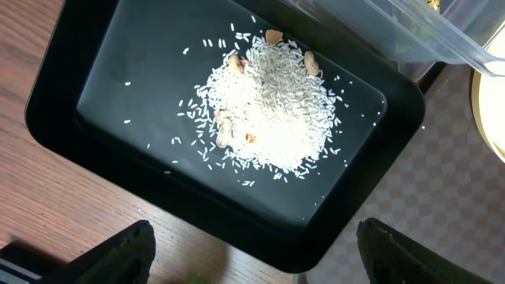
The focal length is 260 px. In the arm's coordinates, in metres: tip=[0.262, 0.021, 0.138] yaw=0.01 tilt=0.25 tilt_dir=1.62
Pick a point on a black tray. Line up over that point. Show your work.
Black tray: at (279, 219)
Going straight down, the gripper lands at: (255, 147)
Error right in the image ≈ 0.025 m
Error up in the image ≈ -0.074 m
Image right, in the arm's axes = (cos(yaw), sin(yaw)) = (cos(0.01), sin(0.01)) = (1.000, 0.010)
Image up, in the arm's axes = (-sin(yaw), cos(yaw)) = (-0.010, 1.000)
Move = error right * image right + error up * image up = 0.025 * (1.000, 0.010) + (-0.074) * (-0.010, 1.000) = (0.026, -0.074) m
Target = tip + move = (0.262, 0.021) + (0.026, -0.074) = (0.288, -0.053) m
Distance to move = sqrt(0.026^2 + (-0.074)^2) = 0.078 m
Already lined up (within 0.02 m)? 0.078 >= 0.02, so no
